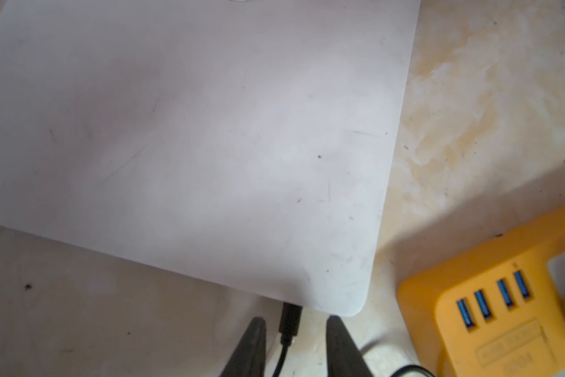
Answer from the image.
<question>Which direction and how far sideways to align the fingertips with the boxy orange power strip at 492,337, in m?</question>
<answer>right by 0.086</answer>
